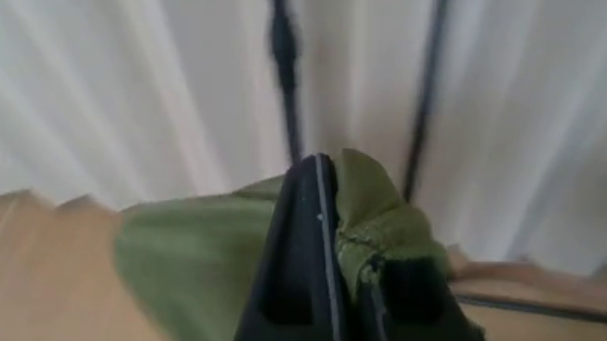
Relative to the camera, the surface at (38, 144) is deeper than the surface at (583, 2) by 20.5 inches.
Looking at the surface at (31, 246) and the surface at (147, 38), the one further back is the surface at (31, 246).
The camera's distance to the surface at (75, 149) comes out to 43.9 inches.
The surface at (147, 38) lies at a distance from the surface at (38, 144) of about 20.6 inches.
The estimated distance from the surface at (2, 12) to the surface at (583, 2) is 33.9 inches.
